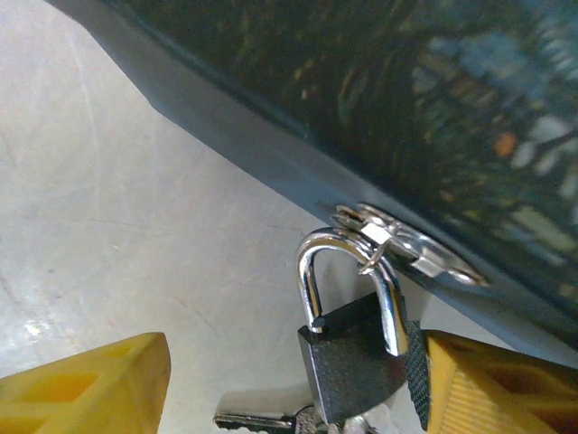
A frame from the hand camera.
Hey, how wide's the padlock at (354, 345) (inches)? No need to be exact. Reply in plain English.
1 inch or so.
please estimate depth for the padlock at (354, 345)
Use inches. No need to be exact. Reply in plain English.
Estimated at 4 inches.
